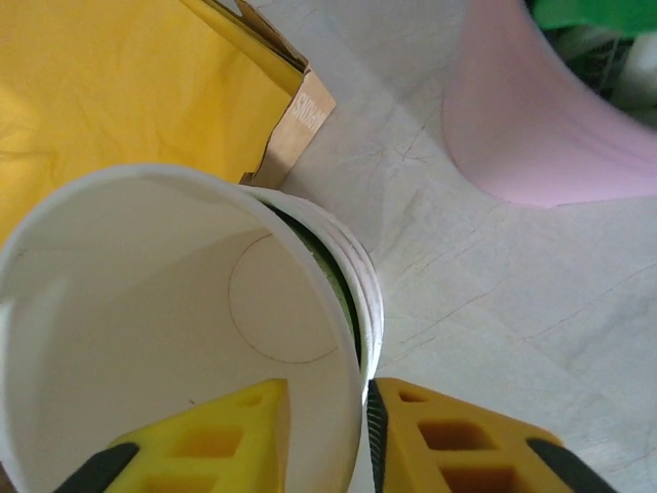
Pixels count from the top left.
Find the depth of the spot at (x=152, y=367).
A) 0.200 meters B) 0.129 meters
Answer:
B) 0.129 meters
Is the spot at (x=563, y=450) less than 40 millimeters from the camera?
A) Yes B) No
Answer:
B) No
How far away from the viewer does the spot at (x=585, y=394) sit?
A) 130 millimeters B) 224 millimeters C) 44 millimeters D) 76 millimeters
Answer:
B) 224 millimeters
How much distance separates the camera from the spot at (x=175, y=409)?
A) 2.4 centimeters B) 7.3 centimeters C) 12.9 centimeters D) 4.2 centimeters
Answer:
C) 12.9 centimeters
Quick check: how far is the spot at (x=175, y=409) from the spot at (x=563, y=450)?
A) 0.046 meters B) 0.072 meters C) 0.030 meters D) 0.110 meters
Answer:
D) 0.110 meters
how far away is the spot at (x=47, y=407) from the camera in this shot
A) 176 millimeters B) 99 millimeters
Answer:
B) 99 millimeters
